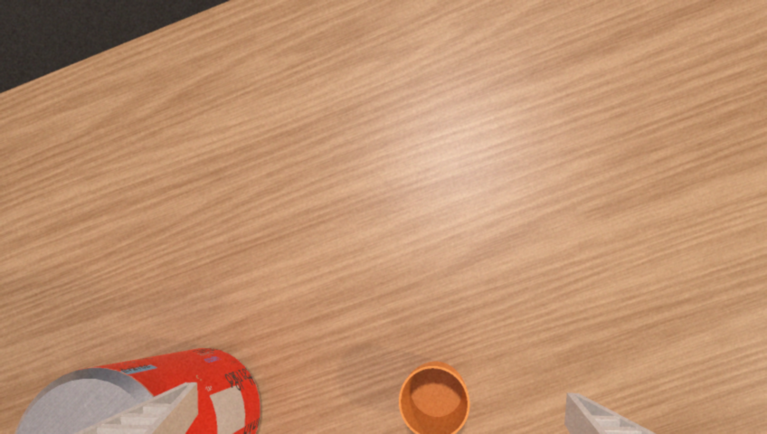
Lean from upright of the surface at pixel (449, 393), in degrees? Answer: 90
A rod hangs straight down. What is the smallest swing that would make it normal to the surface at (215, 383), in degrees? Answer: 90
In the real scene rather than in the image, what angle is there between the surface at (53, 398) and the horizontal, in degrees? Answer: 0
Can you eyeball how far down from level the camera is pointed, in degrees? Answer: 78
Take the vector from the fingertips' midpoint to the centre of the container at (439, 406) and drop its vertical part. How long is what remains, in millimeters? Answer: 26
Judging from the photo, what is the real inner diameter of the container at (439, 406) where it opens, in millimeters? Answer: 34
